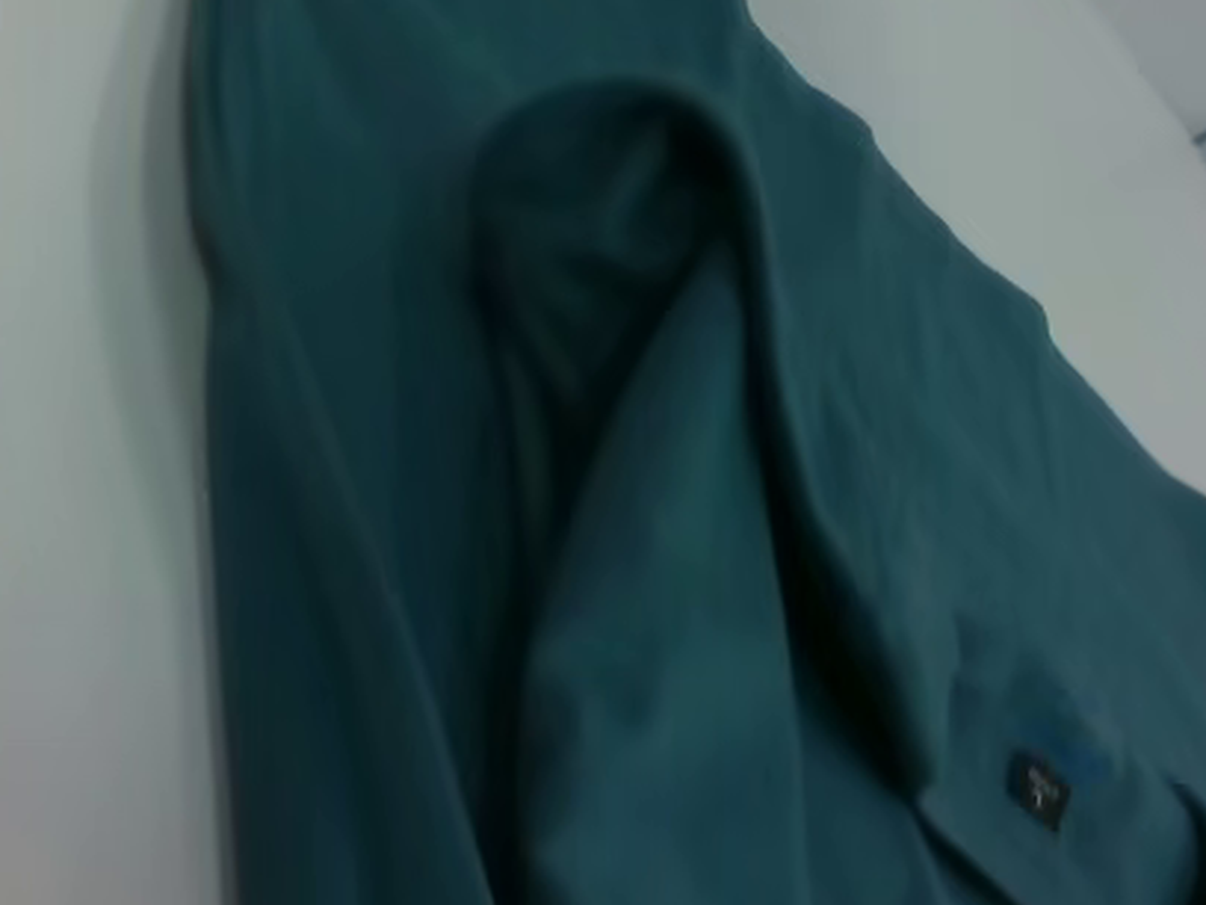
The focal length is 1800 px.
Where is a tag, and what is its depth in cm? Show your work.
Pixel: (1036, 785)
Opposite edges: (1012, 762), (1062, 813)
Apparent span = √((1062 - 1012)² + (813 - 762)²) = 71 px
Physical span ≈ 1.5 cm
Depth = focal length × physical span / apparent span = 1800 × 1.5 / 71 = 38.0 cm
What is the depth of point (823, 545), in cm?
31.5
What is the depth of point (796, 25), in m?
0.570
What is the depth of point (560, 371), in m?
0.313
